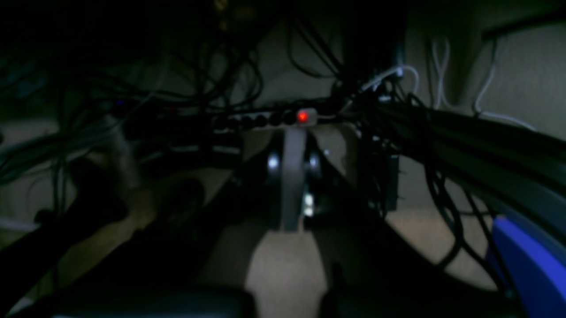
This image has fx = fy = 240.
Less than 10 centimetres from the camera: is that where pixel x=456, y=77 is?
No
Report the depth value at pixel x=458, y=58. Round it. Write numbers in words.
Thirty-five centimetres
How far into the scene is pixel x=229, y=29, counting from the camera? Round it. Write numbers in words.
Thirty-five centimetres
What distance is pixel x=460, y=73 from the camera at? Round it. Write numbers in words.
Thirty-five centimetres
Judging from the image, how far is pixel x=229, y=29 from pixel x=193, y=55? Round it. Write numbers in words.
Seven centimetres
